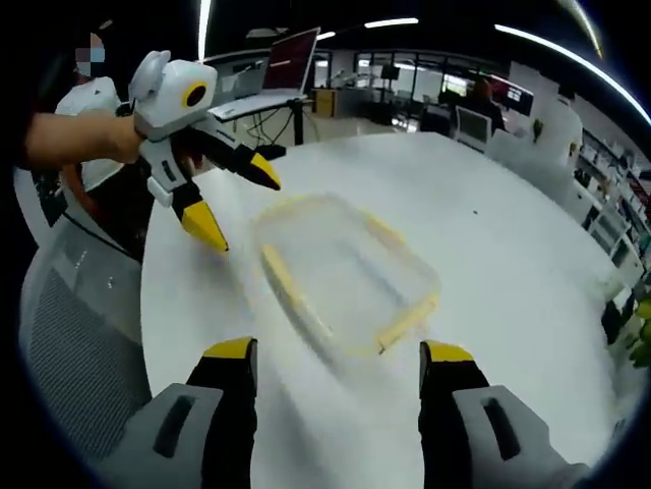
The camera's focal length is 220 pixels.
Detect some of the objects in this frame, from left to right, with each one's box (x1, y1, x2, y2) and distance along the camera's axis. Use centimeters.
clear plastic container: [254, 196, 440, 357]; 24.8 cm
computer monitor: [380, 65, 400, 80]; 345.5 cm
computer monitor: [442, 74, 469, 97]; 321.6 cm
white office chair: [454, 106, 491, 153]; 158.2 cm

